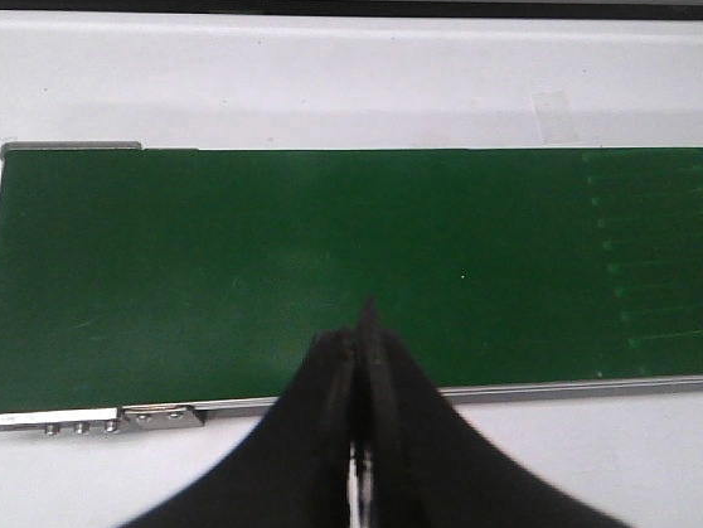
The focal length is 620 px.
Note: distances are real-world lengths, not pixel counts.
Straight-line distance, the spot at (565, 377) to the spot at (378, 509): 29.0 centimetres.
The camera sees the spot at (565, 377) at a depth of 34.5 centimetres.
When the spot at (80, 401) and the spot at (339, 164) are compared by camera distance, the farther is the spot at (339, 164).
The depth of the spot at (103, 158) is 36.3 centimetres.
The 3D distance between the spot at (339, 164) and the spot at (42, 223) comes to 17.3 centimetres.
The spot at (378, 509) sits 8.0 centimetres from the camera.
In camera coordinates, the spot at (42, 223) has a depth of 34.6 centimetres.
